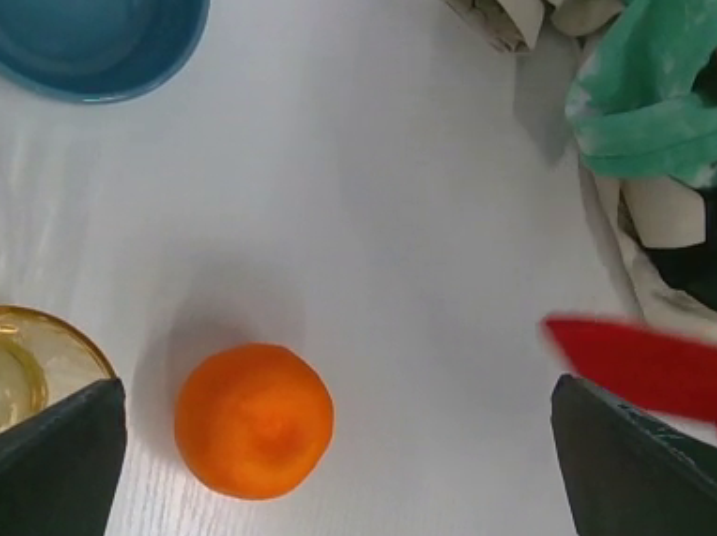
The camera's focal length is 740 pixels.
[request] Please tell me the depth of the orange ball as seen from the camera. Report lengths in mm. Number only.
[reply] 329
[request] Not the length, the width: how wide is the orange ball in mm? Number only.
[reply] 74
